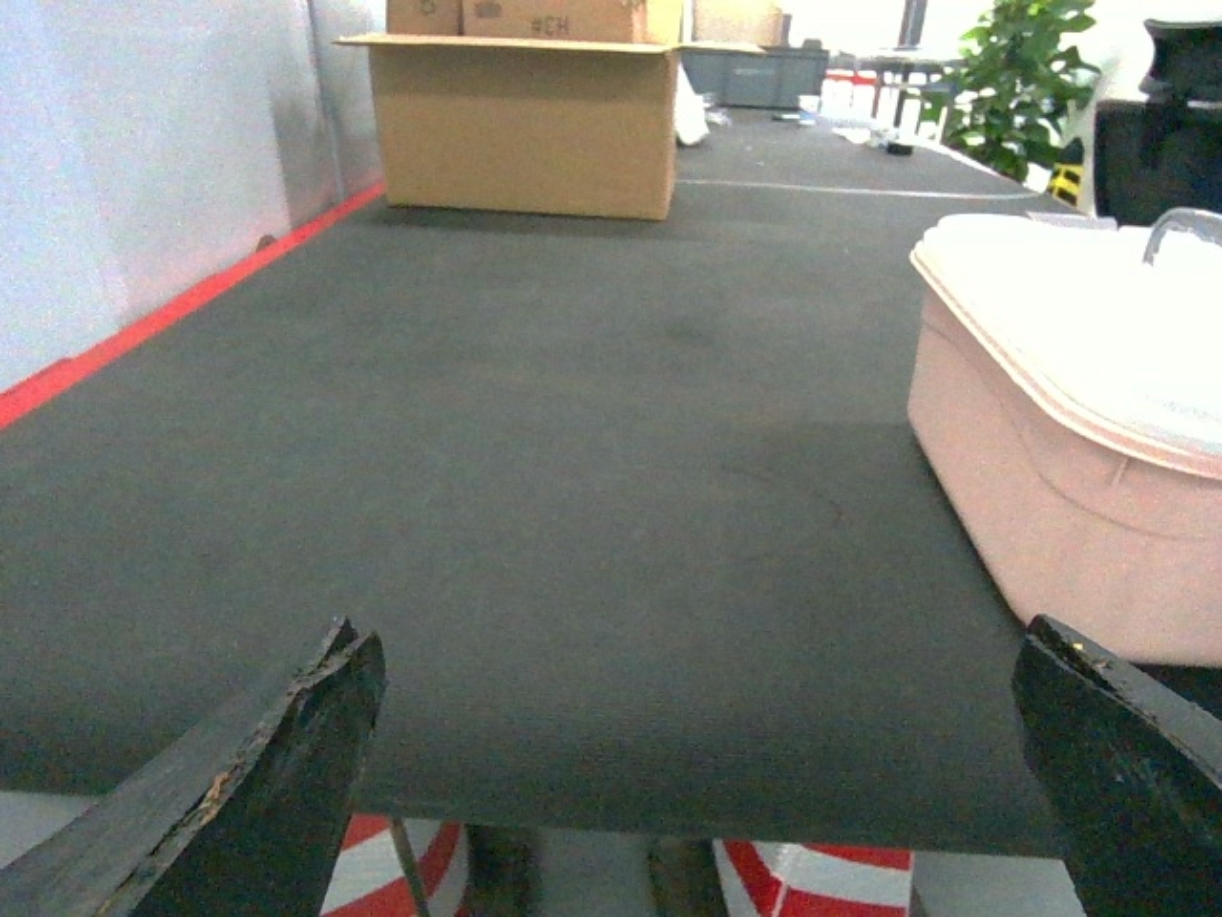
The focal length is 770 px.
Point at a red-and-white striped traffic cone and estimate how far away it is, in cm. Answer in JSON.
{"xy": [770, 879], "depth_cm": 89.3}
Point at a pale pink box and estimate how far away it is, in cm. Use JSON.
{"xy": [1066, 396], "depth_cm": 34.2}
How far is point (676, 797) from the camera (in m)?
0.360
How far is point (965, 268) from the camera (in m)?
0.470
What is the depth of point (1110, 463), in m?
0.331
